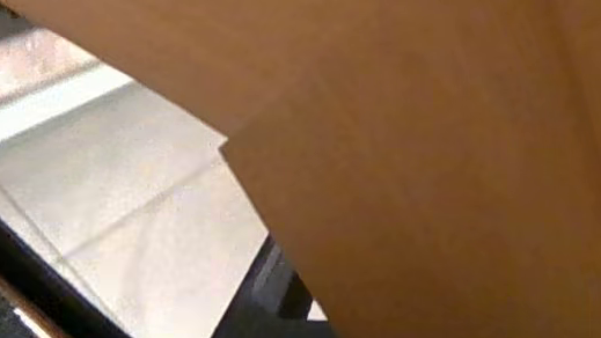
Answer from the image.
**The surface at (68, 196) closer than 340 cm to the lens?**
yes

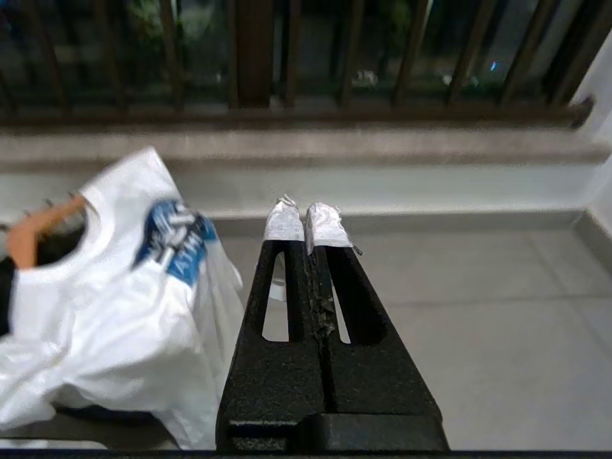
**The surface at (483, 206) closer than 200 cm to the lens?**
yes

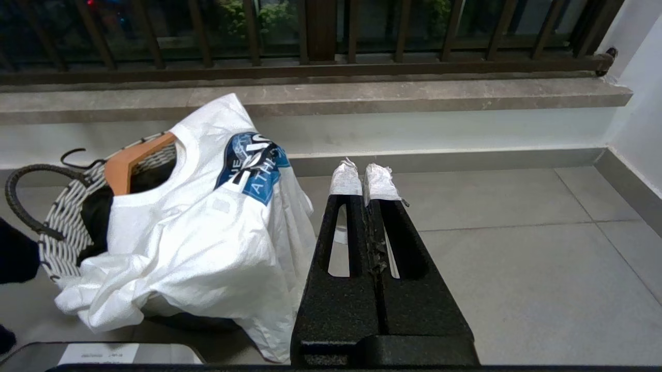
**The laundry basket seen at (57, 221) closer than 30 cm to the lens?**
no

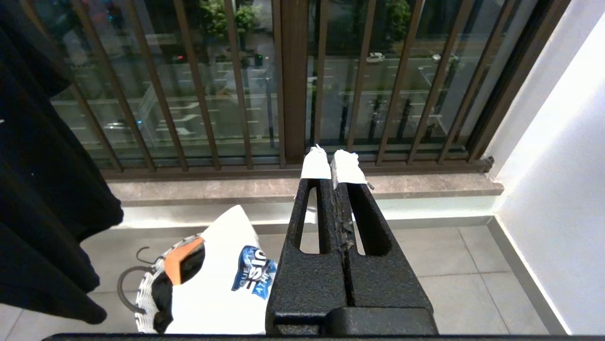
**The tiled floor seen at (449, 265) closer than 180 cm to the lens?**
yes

